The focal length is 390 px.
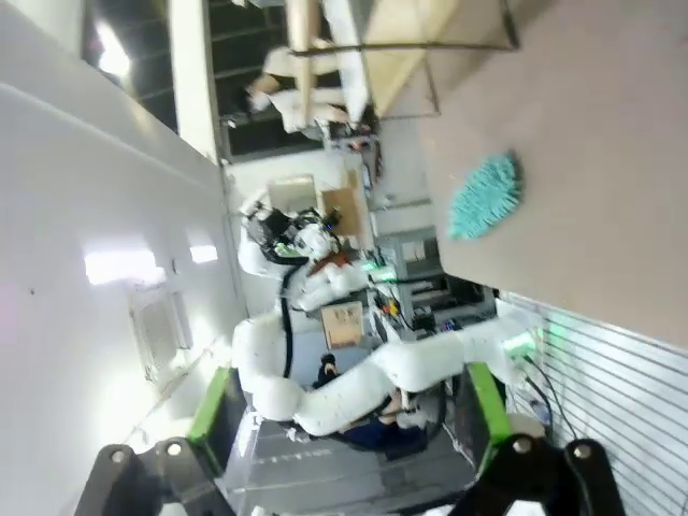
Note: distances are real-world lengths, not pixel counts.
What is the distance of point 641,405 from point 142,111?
13.316ft

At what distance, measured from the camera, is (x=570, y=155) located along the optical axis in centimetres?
47.4

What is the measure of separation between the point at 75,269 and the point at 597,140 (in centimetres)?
240.2

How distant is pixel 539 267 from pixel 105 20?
5138mm

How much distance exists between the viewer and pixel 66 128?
76.85 inches

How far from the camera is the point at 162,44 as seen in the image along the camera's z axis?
4.54 metres

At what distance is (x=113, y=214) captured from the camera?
242.6 centimetres

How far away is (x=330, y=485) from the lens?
11.091ft

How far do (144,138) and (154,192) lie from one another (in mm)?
551

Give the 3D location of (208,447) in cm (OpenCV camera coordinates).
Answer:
(-3.9, 5.2, 9.8)

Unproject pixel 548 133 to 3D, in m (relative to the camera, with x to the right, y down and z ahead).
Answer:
(0.311, -0.201, 0.512)

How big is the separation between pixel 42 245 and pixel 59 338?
496mm

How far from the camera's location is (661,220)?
33.0 cm

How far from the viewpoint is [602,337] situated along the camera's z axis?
0.64 meters

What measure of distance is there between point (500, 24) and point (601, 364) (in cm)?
67.3

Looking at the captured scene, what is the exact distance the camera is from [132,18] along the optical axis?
422.1 cm

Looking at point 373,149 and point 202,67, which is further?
point 373,149

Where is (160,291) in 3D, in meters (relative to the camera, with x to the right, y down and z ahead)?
(-1.484, 0.210, 2.896)

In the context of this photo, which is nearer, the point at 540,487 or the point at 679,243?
the point at 540,487

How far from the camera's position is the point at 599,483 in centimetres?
6.9

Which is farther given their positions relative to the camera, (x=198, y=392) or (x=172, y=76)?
(x=172, y=76)

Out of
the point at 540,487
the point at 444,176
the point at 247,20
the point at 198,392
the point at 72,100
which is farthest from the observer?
the point at 247,20

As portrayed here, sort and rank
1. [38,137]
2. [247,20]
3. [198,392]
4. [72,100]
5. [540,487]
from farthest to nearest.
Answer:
[247,20]
[198,392]
[72,100]
[38,137]
[540,487]
